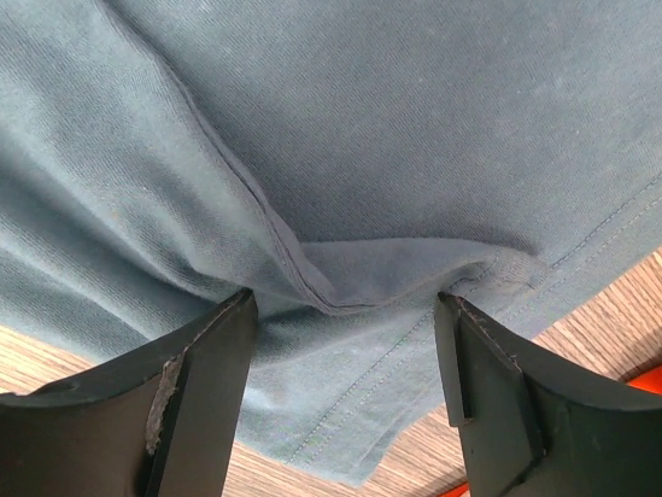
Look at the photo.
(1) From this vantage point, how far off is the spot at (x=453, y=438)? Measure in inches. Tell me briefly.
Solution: Along the camera's viewing axis, the spot at (x=453, y=438) is 7.8 in out.
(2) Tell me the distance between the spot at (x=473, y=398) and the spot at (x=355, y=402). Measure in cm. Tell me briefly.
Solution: The spot at (x=473, y=398) and the spot at (x=355, y=402) sit about 7.3 cm from each other.
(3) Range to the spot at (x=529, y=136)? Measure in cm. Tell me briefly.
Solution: The spot at (x=529, y=136) appears at a camera distance of 12.7 cm.
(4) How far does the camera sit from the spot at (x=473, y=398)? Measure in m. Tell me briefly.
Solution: From the lens, the spot at (x=473, y=398) is about 0.106 m away.
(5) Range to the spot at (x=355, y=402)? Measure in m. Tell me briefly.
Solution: The z-distance from the camera to the spot at (x=355, y=402) is 0.171 m.
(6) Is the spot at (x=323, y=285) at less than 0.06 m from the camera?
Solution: No.
